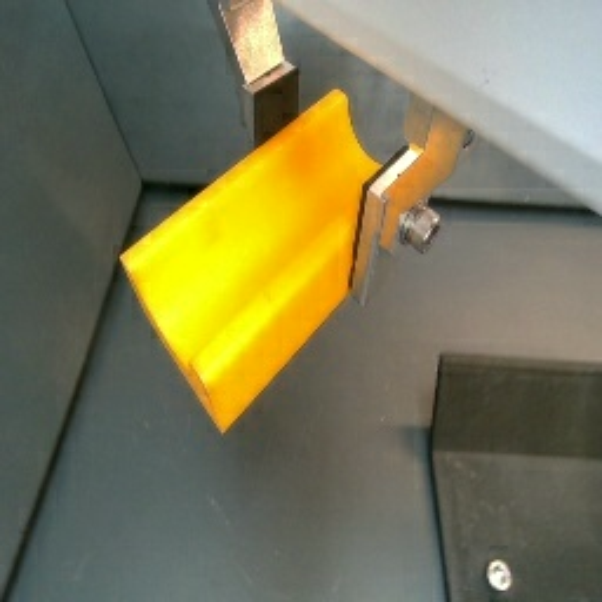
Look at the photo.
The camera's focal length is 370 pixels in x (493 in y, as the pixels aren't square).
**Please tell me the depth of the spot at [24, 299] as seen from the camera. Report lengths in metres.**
~0.202 m

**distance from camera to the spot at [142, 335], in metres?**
~0.237 m

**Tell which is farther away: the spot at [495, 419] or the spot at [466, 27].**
the spot at [495, 419]

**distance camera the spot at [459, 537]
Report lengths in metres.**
~0.181 m

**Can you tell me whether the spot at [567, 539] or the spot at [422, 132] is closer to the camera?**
the spot at [422, 132]

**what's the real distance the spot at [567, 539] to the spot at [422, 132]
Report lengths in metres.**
~0.176 m

